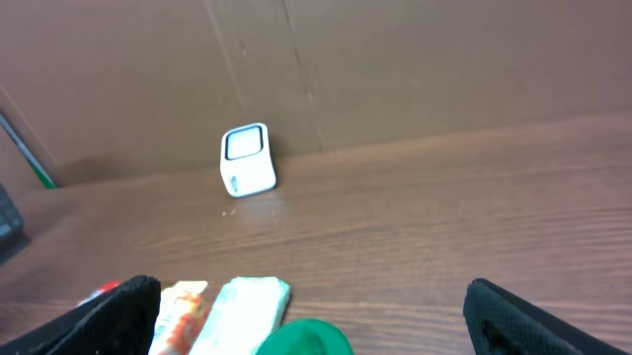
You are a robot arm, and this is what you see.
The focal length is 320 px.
1. what's the real distance the spot at (58, 310) to the spot at (371, 116)
I need it in mm. Tell me briefly.
Just about 567 millimeters.
2. camera to the spot at (305, 112) distance pls
I need it in mm. Tell me briefly.
Close to 634 millimeters.
3. Estimate how far from the lens the spot at (410, 164) is. I need it in mm. Tell me briefly.
529 millimeters or so.
4. How far into the scene is the spot at (371, 116), counting from the camera? I need it in mm. Answer in a sentence.
Its depth is about 609 millimeters.
